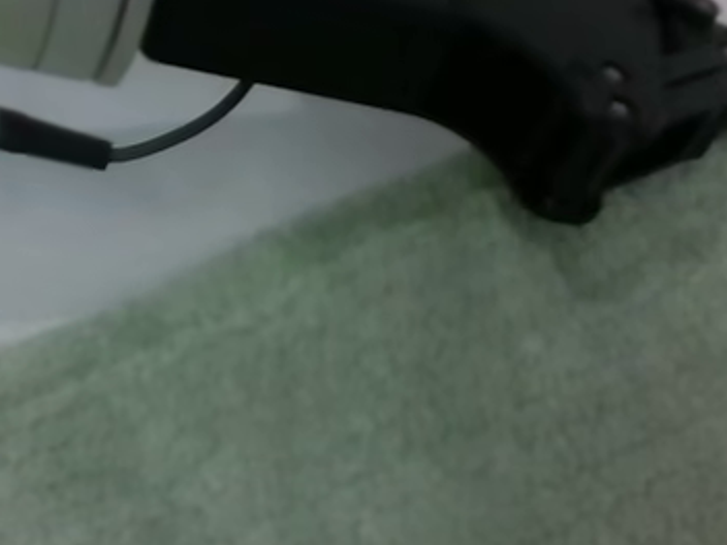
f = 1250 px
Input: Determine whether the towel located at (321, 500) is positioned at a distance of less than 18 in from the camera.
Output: yes
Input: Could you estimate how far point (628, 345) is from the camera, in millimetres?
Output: 249
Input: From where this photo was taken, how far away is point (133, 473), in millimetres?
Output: 235
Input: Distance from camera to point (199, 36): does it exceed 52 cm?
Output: no
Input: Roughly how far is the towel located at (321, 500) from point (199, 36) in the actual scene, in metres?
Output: 0.087
